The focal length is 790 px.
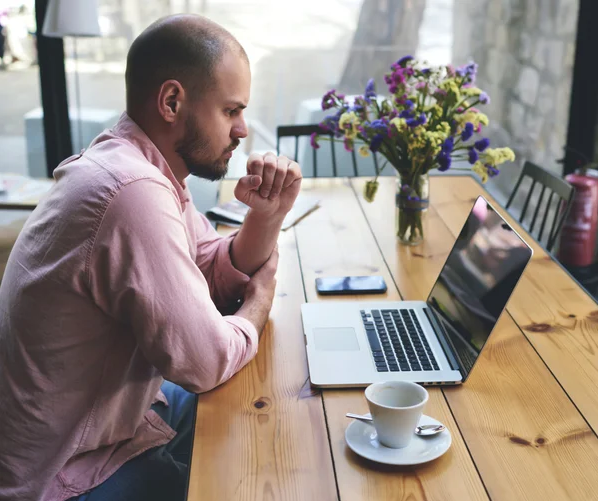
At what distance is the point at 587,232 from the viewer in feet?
10.8

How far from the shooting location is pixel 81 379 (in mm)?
1280

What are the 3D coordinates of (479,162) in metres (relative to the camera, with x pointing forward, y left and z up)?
(1.90, -0.44, 0.21)

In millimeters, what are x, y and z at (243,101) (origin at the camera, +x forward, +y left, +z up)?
(1434, 101, 271)

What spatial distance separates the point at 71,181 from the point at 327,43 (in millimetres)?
3180

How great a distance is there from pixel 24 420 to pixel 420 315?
2.50 ft

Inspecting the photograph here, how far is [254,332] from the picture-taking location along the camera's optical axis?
55.5 inches

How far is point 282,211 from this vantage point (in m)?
1.71

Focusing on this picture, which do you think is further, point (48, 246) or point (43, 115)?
point (43, 115)

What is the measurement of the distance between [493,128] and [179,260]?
3.34m

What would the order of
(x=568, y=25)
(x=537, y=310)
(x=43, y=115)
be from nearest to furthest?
(x=537, y=310) < (x=568, y=25) < (x=43, y=115)

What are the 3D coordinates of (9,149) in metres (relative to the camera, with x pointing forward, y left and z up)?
(4.30, 1.58, 0.55)

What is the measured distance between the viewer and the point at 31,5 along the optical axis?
13.5 ft

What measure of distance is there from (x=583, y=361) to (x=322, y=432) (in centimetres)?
52

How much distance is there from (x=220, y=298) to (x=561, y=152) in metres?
2.44

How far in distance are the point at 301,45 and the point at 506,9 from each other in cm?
107

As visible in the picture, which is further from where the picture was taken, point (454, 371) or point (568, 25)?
point (568, 25)

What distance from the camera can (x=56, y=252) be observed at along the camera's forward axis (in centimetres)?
123

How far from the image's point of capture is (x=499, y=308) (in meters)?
1.29

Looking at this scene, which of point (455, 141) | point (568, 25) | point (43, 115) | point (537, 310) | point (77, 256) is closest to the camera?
point (77, 256)

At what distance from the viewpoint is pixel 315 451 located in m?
1.13

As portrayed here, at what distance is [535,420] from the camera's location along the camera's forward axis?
47.2 inches
